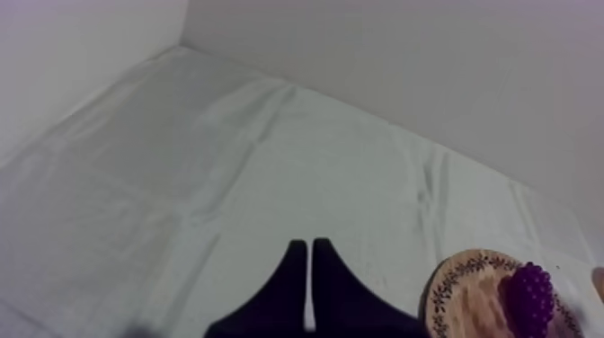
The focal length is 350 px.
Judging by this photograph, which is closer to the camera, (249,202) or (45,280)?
(45,280)

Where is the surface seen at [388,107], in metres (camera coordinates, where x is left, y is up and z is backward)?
(-0.163, 0.121, -0.632)

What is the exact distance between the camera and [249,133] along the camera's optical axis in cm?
50.0

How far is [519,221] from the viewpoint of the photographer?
512mm

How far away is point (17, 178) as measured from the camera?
1.056ft

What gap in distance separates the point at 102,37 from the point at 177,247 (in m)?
0.362

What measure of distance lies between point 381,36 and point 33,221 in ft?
1.933

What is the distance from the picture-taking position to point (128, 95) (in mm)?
500

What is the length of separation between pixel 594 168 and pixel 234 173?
2.402 ft

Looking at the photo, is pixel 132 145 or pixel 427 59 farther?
pixel 427 59

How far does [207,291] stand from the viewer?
29.5 centimetres

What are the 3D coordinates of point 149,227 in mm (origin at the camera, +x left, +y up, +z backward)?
(157, -58, -333)

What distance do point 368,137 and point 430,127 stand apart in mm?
145

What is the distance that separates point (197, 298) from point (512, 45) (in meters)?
0.613

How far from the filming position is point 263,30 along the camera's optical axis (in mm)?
622

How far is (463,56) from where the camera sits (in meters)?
0.541

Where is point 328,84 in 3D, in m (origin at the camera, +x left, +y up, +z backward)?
(-0.050, 0.165, -0.644)

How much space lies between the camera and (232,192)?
40.1cm

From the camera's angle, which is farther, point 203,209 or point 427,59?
point 427,59

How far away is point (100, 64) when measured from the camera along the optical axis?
0.467 meters

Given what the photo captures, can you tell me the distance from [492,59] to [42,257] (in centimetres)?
70.9

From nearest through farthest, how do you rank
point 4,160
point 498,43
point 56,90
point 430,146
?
point 4,160, point 56,90, point 498,43, point 430,146

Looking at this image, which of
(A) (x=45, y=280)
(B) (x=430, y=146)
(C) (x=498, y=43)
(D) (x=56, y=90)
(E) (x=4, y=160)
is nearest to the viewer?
(A) (x=45, y=280)
